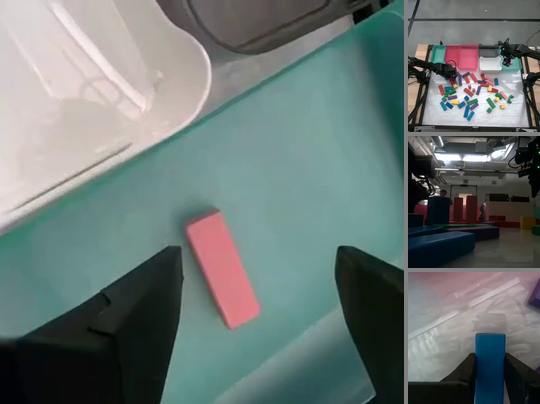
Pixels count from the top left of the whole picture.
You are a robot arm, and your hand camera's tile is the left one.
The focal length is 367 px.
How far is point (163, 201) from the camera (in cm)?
22.1
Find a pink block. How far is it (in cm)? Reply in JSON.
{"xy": [222, 269], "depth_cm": 22.7}
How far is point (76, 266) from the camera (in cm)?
21.1
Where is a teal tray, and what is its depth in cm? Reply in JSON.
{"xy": [357, 157], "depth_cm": 25.7}
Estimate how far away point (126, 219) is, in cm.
21.6
